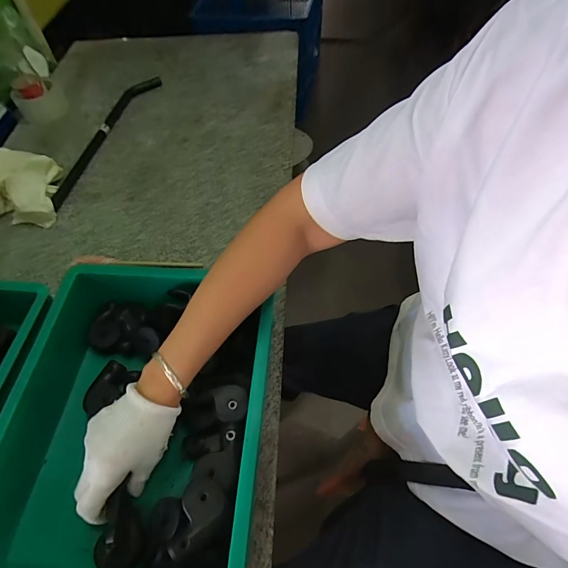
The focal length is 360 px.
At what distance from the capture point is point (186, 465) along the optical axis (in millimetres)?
383

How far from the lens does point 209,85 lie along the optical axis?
825mm

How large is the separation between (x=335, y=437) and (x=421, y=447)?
72.6 cm

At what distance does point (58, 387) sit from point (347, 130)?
1.874 m

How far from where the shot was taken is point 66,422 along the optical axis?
41.1 cm

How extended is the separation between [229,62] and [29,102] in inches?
16.69

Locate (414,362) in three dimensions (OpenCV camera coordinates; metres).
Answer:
(0.152, 0.095, 0.432)

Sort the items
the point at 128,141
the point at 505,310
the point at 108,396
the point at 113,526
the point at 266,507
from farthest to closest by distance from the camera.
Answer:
the point at 128,141, the point at 108,396, the point at 266,507, the point at 113,526, the point at 505,310

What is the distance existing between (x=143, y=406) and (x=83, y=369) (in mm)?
171

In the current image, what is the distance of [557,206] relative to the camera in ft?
0.766

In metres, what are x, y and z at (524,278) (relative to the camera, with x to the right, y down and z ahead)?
(0.160, -0.002, 0.255)

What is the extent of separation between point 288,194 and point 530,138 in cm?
19.5

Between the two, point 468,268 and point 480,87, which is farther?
point 468,268

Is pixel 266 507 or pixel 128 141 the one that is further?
pixel 128 141

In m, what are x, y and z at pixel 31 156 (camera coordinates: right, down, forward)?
(-0.443, -0.219, 0.642)

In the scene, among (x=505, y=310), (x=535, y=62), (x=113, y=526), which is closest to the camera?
(x=535, y=62)

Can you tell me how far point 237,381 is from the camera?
402 mm

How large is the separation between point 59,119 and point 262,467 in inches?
31.73

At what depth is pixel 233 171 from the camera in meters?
0.676

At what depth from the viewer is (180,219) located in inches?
24.13

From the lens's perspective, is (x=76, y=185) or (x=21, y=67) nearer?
(x=76, y=185)

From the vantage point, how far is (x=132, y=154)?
0.710 meters

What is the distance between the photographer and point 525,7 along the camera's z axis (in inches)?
9.64
